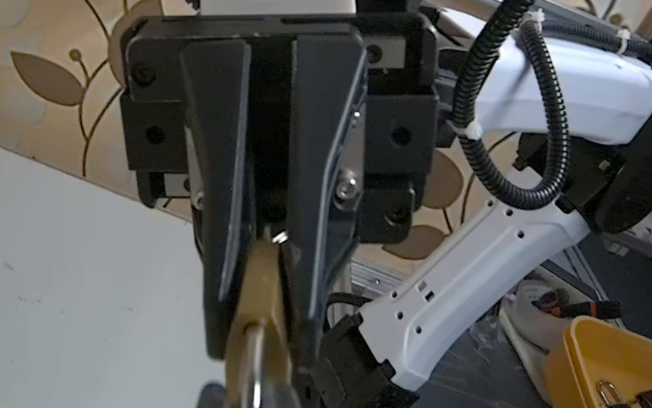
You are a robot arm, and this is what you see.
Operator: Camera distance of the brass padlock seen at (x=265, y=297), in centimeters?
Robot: 11.2
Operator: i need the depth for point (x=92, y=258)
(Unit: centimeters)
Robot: 64.8
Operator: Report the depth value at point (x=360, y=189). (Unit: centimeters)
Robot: 17.6
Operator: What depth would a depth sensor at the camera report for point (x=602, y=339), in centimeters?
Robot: 82.5
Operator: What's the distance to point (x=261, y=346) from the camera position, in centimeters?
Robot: 10.5
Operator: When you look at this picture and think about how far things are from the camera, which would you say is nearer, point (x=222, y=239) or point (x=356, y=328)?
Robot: point (x=222, y=239)
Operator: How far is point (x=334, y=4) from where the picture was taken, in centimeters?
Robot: 17.5
